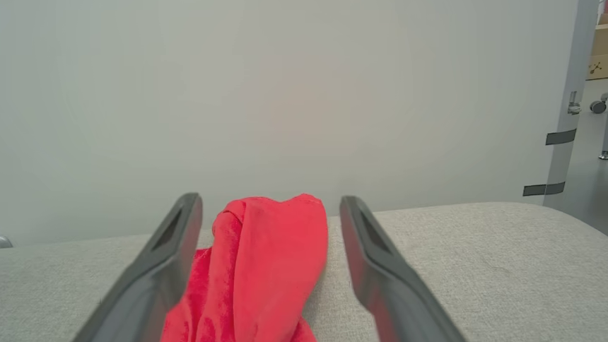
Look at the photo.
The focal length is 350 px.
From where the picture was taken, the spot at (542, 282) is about 33.4 cm away.
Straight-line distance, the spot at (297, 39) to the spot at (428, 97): 23.3 cm.
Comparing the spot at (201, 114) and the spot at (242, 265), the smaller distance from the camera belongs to the spot at (242, 265).
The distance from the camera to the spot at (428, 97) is 59.2 cm.
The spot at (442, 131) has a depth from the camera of 61.4 cm.
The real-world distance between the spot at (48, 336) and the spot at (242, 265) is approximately 19.5 cm.
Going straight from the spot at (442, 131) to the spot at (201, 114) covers 41.8 cm.
